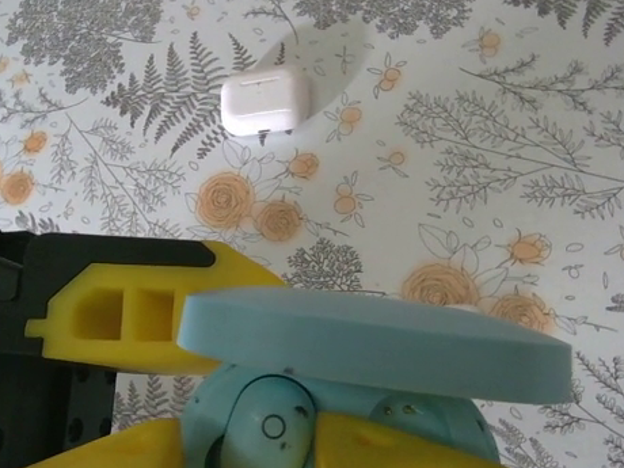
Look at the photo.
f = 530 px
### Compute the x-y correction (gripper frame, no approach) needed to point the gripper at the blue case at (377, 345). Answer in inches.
Right 0.6 inches, up 1.3 inches

